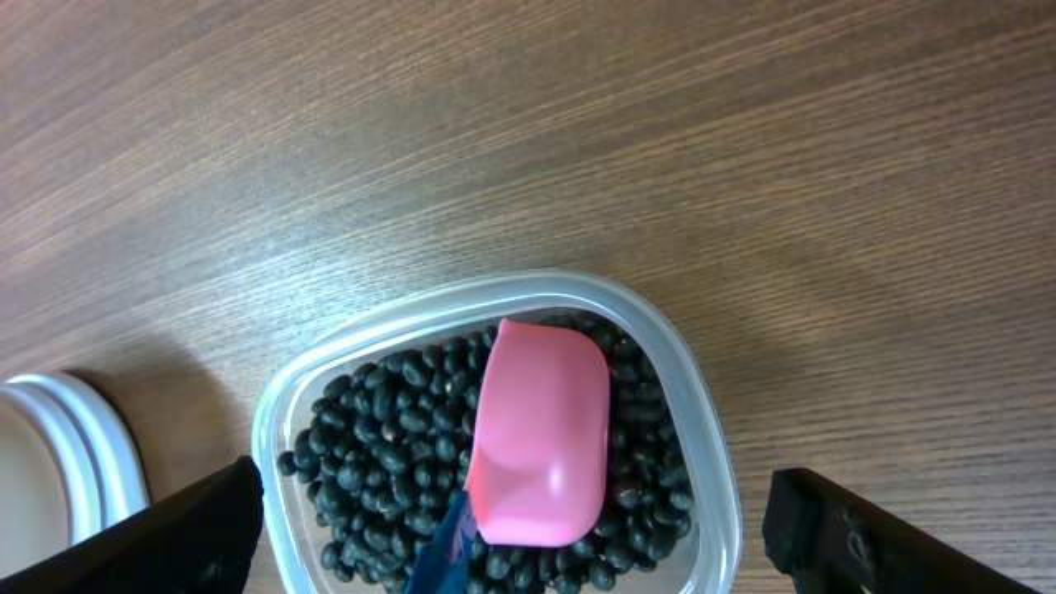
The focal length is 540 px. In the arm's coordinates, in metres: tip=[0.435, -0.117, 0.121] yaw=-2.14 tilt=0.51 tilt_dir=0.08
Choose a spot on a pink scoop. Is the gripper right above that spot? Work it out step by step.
Pink scoop: pixel (540, 443)
Going straight down, the gripper lands at: (603, 398)
Offset right in the image ≈ -0.016 m
Offset up in the image ≈ -0.010 m
Image right, in the arm's axes = (cos(yaw), sin(yaw)) = (cos(-2.14), sin(-2.14)) = (-0.539, -0.842)
Image up, in the arm's axes = (-sin(yaw), cos(yaw)) = (0.842, -0.539)
Move = offset right × image right + offset up × image up = -0.016 × (-0.539, -0.842) + (-0.010) × (0.842, -0.539) = (0.000, 0.019) m
Goal = tip + move = (0.435, -0.117) + (0.000, 0.019) = (0.435, -0.098) m
Distance to move = √(0.000² + 0.019²) = 0.019 m
Lined up (within 0.02 m)? 0.019 < 0.02, so yes
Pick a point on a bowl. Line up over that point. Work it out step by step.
Bowl: pixel (416, 320)
Going straight down, the gripper lands at: (603, 398)
Offset right in the image ≈ -0.063 m
Offset up in the image ≈ 0.024 m
Image right, in the arm's axes = (cos(yaw), sin(yaw)) = (cos(-2.14), sin(-2.14)) = (-0.539, -0.842)
Image up, in the arm's axes = (-sin(yaw), cos(yaw)) = (0.842, -0.539)
Move = offset right × image right + offset up × image up = -0.063 × (-0.539, -0.842) + 0.024 × (0.842, -0.539) = (0.054, 0.040) m
Goal = tip + move = (0.435, -0.117) + (0.054, 0.040) = (0.489, -0.077) m
Distance to move = √(0.054² + 0.040²) = 0.067 m
Lined up already (within 0.02 m)? 0.067 ≥ 0.02, so no
